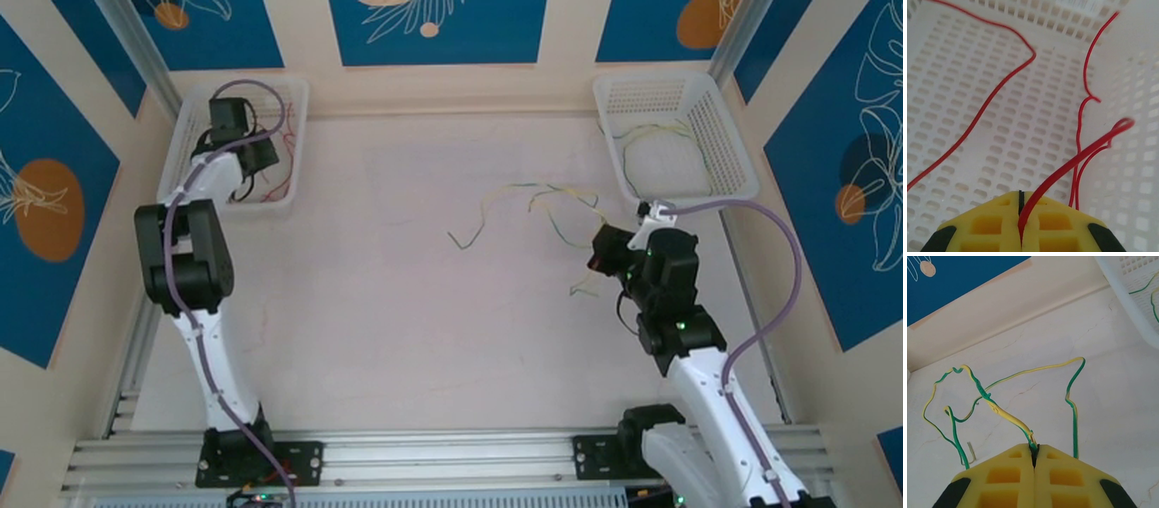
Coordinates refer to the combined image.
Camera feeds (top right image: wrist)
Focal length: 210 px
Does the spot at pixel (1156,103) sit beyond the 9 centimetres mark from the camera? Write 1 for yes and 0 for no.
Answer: 1
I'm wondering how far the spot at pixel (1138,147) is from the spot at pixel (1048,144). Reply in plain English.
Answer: Straight-line distance, the spot at pixel (1048,144) to the spot at pixel (1138,147): 7.0 centimetres.
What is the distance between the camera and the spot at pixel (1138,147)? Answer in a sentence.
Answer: The spot at pixel (1138,147) lies at roughly 14.5 centimetres from the camera.
